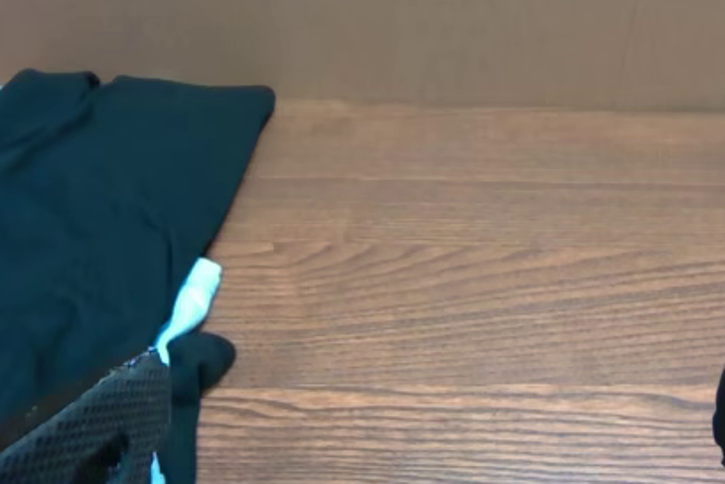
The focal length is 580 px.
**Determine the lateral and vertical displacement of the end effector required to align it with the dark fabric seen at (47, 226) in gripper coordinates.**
0.238 metres to the left and 0.105 metres down.

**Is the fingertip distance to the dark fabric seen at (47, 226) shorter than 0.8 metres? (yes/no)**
Yes.

